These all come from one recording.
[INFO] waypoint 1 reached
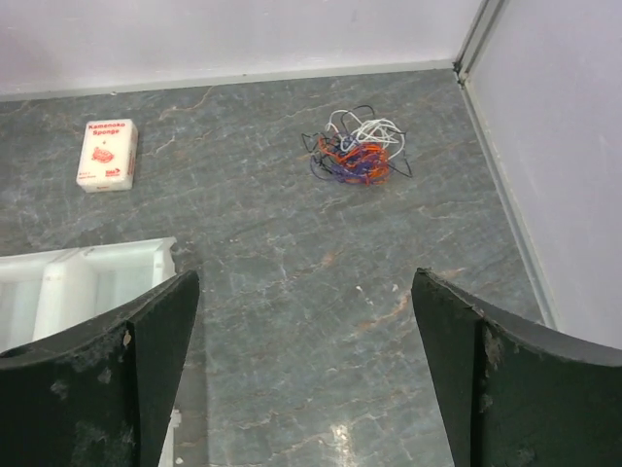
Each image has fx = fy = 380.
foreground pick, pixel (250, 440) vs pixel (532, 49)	pixel (250, 440)
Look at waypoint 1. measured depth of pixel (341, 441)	426 mm
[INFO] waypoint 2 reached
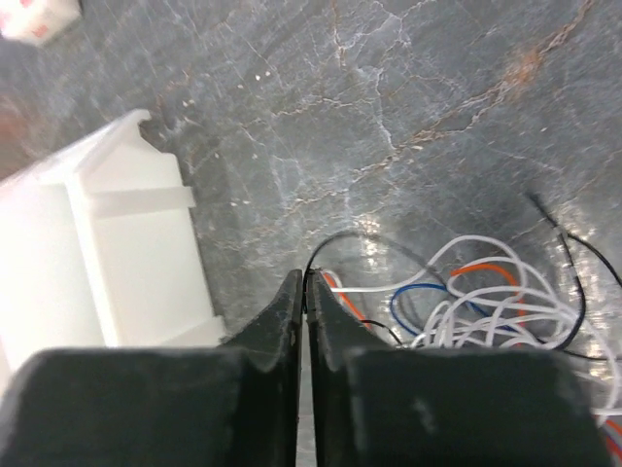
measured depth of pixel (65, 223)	279 mm
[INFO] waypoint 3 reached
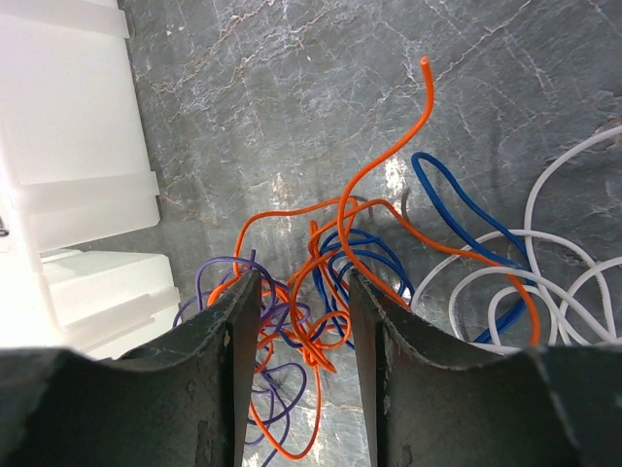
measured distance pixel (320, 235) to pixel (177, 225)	108 mm
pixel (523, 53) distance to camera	113 mm
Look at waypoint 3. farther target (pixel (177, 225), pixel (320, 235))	pixel (177, 225)
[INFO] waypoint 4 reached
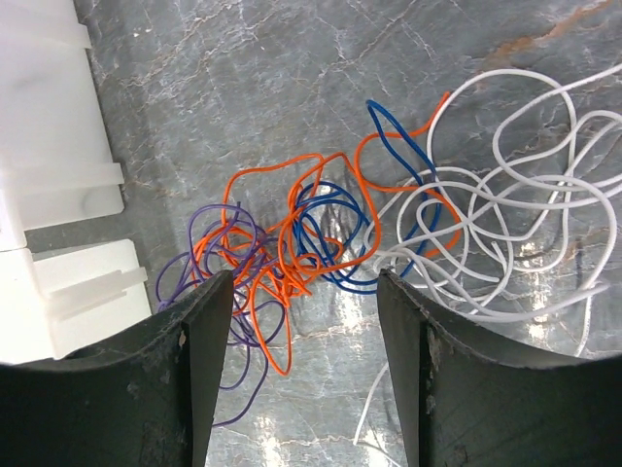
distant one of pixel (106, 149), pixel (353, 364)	pixel (106, 149)
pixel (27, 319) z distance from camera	203 mm
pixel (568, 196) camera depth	156 mm
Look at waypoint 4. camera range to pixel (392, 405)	211 mm
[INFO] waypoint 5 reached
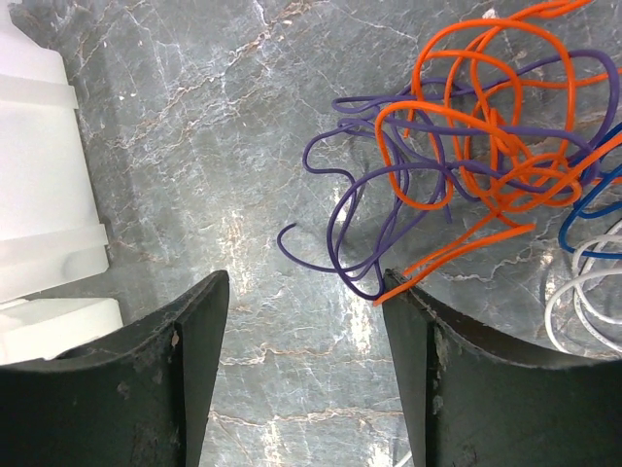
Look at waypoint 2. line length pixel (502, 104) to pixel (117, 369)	175 mm
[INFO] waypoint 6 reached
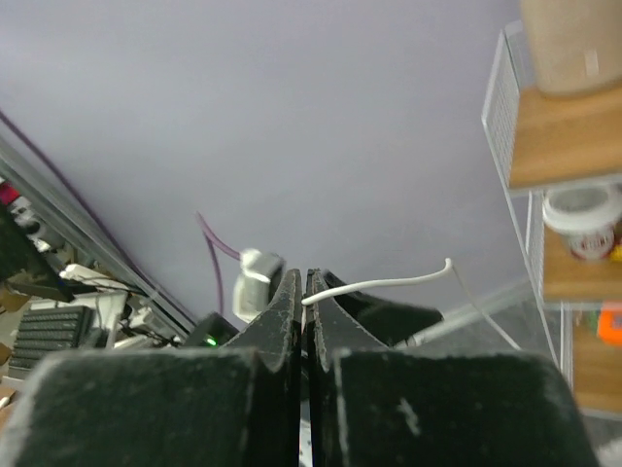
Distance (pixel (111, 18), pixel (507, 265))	779 mm
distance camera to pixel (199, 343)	343 mm
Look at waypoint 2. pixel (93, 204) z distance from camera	193 mm
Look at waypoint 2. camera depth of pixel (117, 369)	33 mm
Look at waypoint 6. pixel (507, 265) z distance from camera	743 mm
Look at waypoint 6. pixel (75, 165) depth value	607 mm
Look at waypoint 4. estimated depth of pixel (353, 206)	195 mm
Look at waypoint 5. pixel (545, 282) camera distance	142 mm
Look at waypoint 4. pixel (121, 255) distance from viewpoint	259 mm
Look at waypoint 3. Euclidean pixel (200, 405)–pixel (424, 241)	101 mm
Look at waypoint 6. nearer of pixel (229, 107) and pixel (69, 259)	pixel (229, 107)
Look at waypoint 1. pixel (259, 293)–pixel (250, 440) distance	170 mm
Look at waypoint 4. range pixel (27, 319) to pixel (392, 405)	204 mm
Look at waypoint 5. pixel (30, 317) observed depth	230 mm
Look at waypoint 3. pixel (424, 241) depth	142 mm
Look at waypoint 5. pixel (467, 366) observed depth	72 mm
